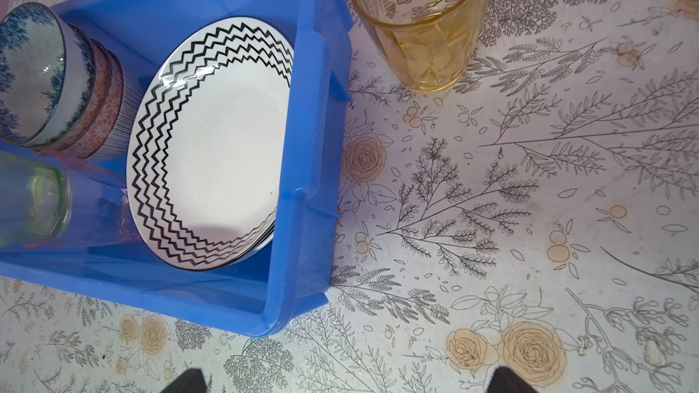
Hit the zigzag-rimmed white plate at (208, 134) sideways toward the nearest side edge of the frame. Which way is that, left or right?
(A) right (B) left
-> B
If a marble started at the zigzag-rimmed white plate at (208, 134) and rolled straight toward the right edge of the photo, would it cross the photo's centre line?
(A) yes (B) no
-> A
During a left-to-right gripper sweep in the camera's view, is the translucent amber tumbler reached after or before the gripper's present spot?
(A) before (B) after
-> B
